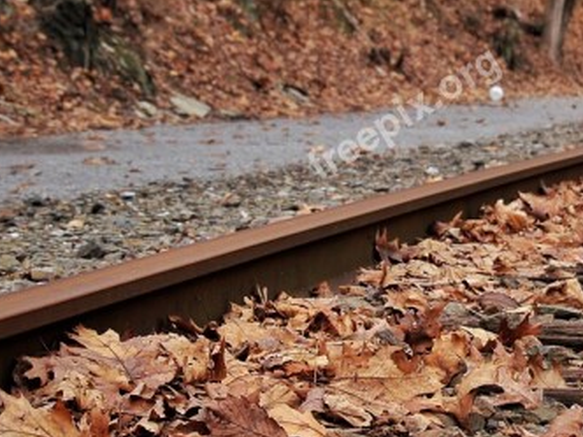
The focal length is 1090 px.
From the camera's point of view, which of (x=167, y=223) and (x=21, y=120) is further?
(x=21, y=120)

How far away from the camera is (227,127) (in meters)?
11.0

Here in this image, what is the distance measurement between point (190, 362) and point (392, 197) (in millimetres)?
2322

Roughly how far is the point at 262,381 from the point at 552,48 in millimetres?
20861

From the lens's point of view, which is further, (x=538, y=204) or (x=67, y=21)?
(x=67, y=21)

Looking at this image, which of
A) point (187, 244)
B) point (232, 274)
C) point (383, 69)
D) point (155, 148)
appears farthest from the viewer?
point (383, 69)

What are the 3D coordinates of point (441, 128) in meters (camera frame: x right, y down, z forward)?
(1.60, -0.96, 11.59)

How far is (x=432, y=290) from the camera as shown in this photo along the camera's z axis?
13.4 ft

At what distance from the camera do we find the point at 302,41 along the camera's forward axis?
621 inches

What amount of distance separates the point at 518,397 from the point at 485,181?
2876 mm

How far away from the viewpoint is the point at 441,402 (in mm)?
2893

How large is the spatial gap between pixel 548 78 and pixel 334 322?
63.0 ft

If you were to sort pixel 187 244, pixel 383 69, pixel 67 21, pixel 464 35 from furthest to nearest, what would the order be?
pixel 464 35 > pixel 383 69 > pixel 67 21 > pixel 187 244

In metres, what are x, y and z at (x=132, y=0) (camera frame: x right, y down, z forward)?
(-1.85, -2.57, 13.17)

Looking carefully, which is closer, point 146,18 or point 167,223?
point 167,223

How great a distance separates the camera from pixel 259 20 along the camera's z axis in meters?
15.4

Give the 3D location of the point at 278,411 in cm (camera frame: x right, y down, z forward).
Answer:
(-3, 48, 275)

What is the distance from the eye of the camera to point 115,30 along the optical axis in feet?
40.6

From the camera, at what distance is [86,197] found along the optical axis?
20.9 ft

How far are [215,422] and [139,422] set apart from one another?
17 centimetres

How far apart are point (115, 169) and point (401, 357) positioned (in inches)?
191

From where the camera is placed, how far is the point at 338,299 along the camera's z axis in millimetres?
3948

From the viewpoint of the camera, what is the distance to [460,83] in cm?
1855
